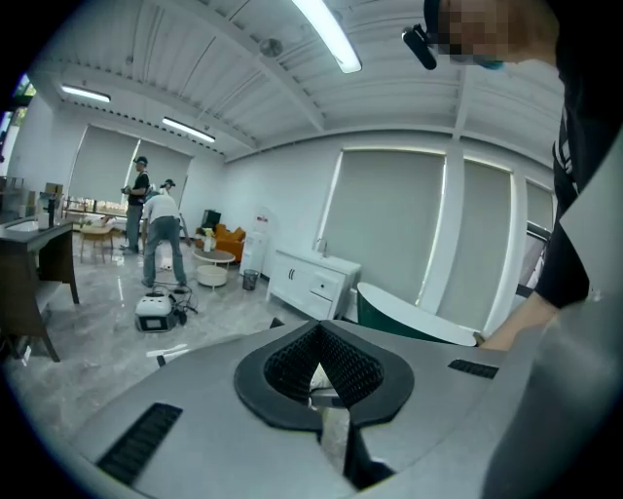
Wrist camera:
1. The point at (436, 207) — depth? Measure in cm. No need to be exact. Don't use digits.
one hundred forty-six centimetres
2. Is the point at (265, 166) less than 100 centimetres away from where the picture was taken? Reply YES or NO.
NO
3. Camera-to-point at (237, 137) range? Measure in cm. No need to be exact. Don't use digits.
two hundred fifty-four centimetres
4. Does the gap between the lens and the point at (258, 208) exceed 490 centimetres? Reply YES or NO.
NO
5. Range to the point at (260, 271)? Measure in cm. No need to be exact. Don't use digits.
two hundred sixty-one centimetres
